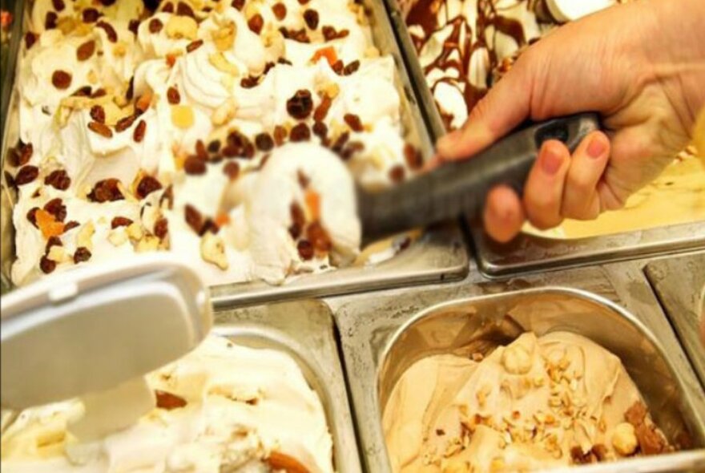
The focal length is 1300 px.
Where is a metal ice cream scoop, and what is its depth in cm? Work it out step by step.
Location: (465, 180)
Edge pixels: (362, 228), (598, 120)
Apparent span = √((598 - 362)² + (228 - 120)²) = 260 px
True span ≈ 12.5 cm
Distance = focal length · true span / apparent span = 1300 · 12.5 / 260 = 62.5 cm
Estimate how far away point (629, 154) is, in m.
0.928
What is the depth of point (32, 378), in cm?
67.9
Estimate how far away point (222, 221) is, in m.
0.645
